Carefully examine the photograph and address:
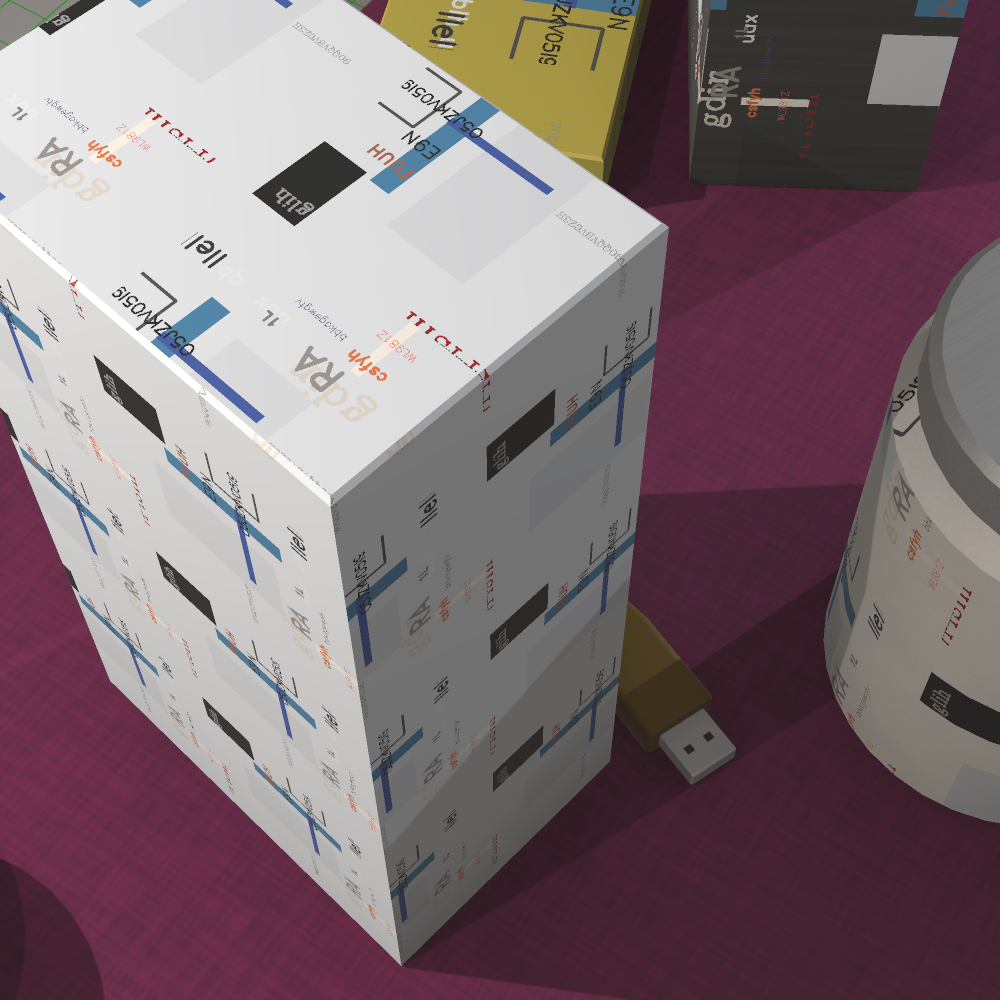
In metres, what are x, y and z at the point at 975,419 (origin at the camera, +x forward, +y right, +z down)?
(0.310, 0.082, -0.014)

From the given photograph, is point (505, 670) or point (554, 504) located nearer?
point (554, 504)

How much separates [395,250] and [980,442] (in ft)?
0.381

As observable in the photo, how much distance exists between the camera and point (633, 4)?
49.8 centimetres

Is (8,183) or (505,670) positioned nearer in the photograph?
(8,183)

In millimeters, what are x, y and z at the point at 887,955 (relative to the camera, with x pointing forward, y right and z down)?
(374, 80, 94)

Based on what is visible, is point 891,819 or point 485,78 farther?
point 485,78

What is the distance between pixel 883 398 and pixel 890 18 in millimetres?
92

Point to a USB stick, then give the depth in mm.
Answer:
(667,702), 395 mm

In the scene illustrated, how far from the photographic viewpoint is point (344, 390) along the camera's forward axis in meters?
0.234

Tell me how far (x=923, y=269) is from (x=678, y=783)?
0.162 metres

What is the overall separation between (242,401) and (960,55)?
347 mm

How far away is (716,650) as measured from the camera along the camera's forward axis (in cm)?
41.3

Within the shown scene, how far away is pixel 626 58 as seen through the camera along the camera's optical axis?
19.18 inches

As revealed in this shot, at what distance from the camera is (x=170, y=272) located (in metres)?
0.245

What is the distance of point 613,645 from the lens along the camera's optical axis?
1.141ft

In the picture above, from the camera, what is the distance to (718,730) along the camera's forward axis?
394 mm

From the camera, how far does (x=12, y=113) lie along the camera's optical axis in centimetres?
26.1
